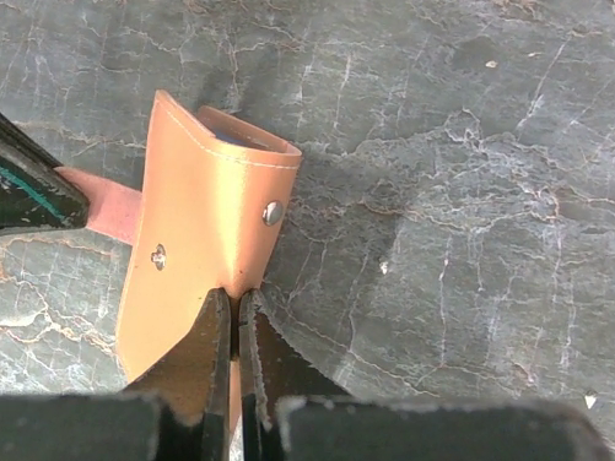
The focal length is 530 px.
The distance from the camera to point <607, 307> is 6.6 inches.
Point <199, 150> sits 5.5 inches from the camera.
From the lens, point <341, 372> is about 7.4 inches away.
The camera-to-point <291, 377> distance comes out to 3.4 inches.
